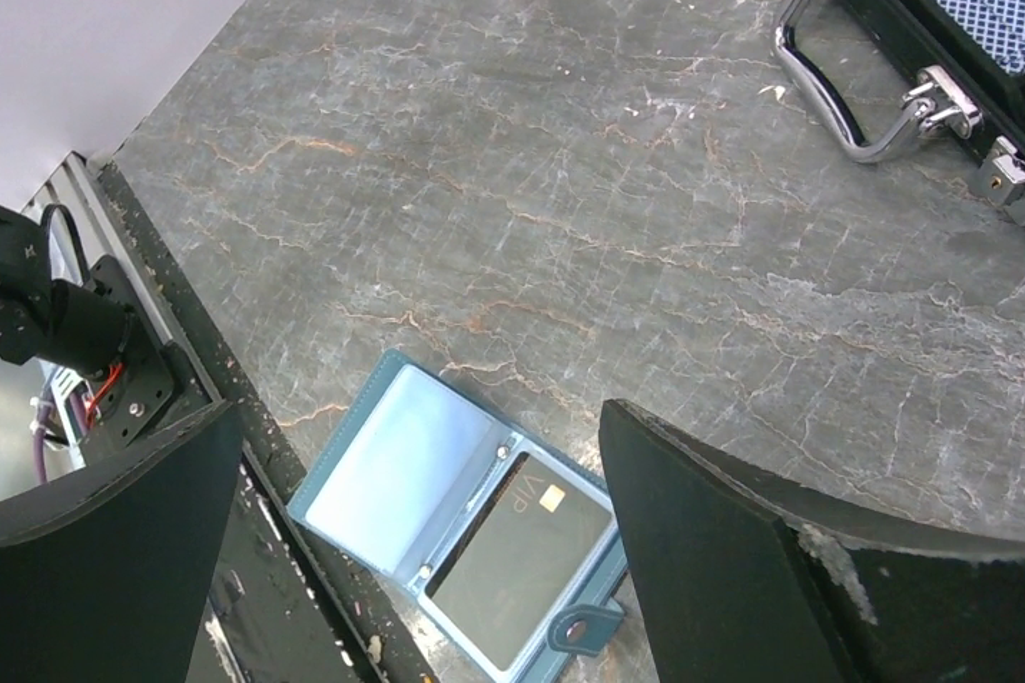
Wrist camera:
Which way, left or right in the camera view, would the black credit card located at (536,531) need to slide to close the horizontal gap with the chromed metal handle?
right
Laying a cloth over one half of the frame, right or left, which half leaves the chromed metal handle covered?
right
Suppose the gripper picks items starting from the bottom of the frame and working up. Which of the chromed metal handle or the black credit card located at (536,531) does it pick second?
the chromed metal handle
